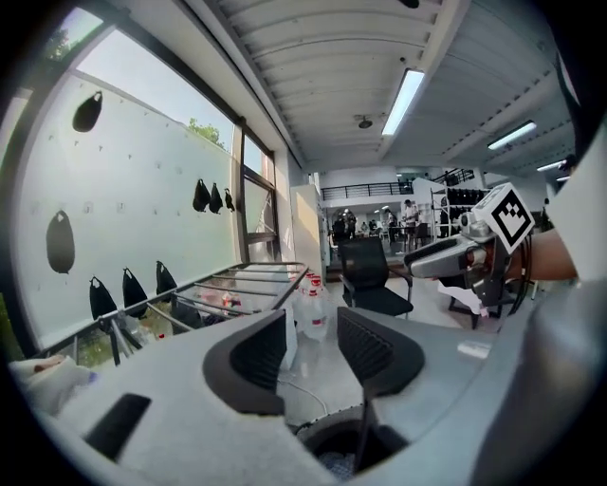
Operator: Let me know the depth of the spot at pixel (x=382, y=211). No need to be exact. Say it as you would aloud.
Robot: Twelve feet.
Operator: camera to the spot at pixel (x=215, y=228) distance pls
No need to be exact. Say it as you would aloud.
Robot: Four feet.
Operator: Estimate the distance that separates the spot at pixel (x=287, y=169) and the spot at pixel (x=382, y=211). No need to be exact. Say it as you would aloud.
Robot: Nine feet.
Operator: How far away from the viewer does the spot at pixel (x=287, y=169) sit? No need to be exact. Say it as you would aloud.
Robot: Seven feet.
Operator: Need to know how much deeper the spot at pixel (x=312, y=138) is than the spot at pixel (x=271, y=264). No need to be exact. Say it as you would aloud.
Robot: Five feet.
Operator: Estimate how far from the lens the spot at pixel (x=303, y=219) is. No need to be exact. Say it as you would aloud.
Robot: Seven feet.
